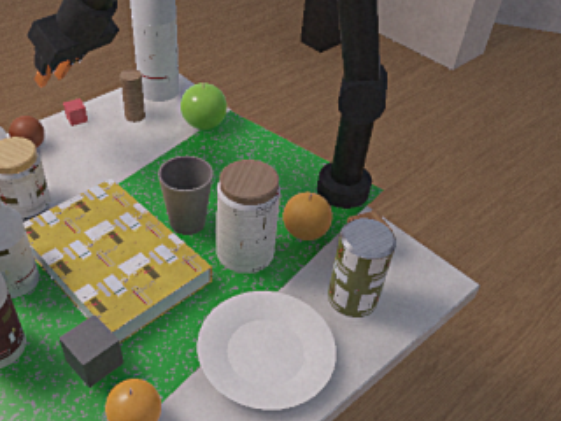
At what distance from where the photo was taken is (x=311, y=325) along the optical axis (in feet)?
2.498

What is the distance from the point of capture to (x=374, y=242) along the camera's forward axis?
72.1 cm

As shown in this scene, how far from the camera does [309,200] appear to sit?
0.850 metres

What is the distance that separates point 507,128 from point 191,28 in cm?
139.1

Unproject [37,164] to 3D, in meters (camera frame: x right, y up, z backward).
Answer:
(-0.345, 0.066, -0.834)

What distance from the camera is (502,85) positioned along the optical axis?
2.538 m

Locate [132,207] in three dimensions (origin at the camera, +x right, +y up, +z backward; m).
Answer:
(-0.214, 0.004, -0.858)

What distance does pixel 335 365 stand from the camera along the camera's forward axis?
0.737 m

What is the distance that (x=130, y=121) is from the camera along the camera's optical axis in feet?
3.471

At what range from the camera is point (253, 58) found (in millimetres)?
2560

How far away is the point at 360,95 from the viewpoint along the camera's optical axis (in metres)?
0.804

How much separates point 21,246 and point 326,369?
0.401 meters

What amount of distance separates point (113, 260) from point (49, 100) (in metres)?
1.668
